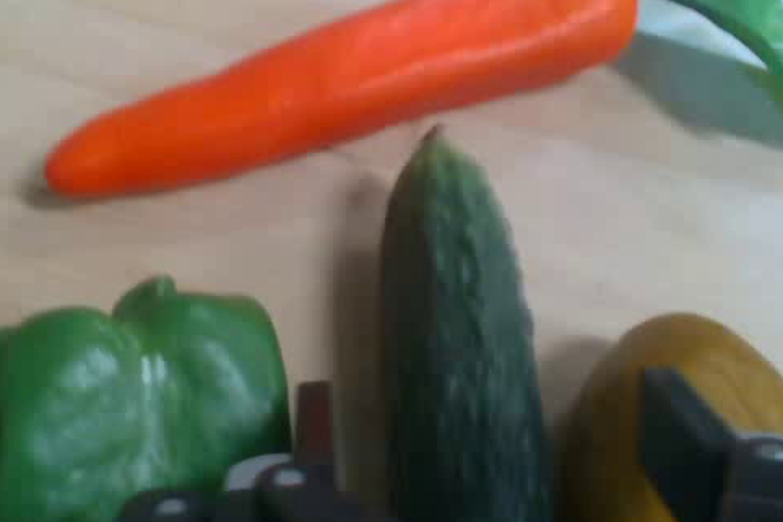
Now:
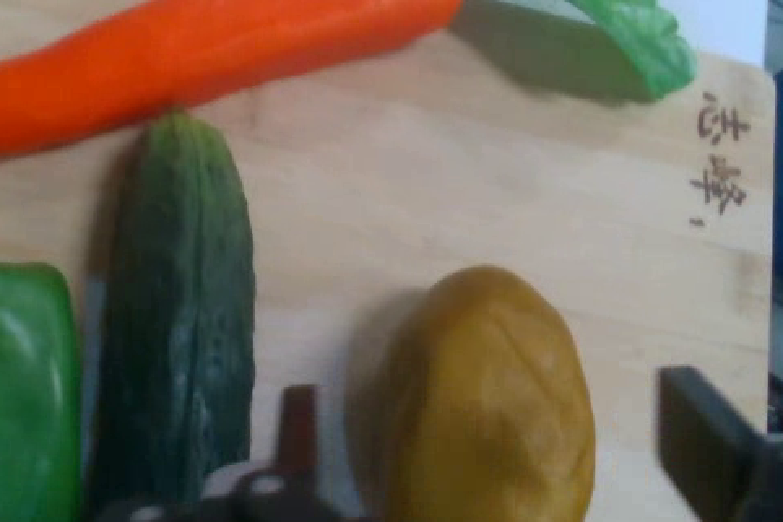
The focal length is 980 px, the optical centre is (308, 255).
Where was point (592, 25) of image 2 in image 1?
[750, 61]
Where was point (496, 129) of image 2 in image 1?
[659, 166]
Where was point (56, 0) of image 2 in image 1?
[213, 26]
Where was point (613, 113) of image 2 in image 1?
[775, 152]
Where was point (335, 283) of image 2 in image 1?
hidden
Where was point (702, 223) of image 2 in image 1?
out of view
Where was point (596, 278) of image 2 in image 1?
[770, 325]
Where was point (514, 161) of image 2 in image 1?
[679, 200]
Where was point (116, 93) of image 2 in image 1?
[290, 119]
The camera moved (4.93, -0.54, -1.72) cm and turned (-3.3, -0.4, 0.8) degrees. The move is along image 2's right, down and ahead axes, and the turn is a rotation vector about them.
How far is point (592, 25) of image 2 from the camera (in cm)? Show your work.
Match in image 1: (750, 61)
Lens distortion: small
With the camera's turn undone = (750, 61) rotated by (3.3, 0.4, -0.8) degrees = (761, -5)
Shift in x = 761 - 592 = 169 px
Pixels from centre = 761 - 308 = 453 px
Depth = (focal length · move right - pixels from centre · move ahead) / shift = (980 · 4.93 - 453 · (-1.72)) / 169 = (4831.4 - (-779.16)) / 169 = 5610.56 / 169 = 33.2 cm
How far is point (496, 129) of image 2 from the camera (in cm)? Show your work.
Match in image 1: (659, 166)
Lens distortion: small
With the camera's turn undone = (659, 166) rotated by (3.3, 0.4, -0.8) degrees = (668, 103)
Shift in x = 668 - 496 = 172 px
Pixels from centre = 668 - 308 = 360 px
Depth = (focal length · move right - pixels from centre · move ahead) / shift = (980 · 4.93 - 360 · (-1.72)) / 172 = (4831.4 - (-619.2)) / 172 = 5450.6 / 172 = 31.7 cm
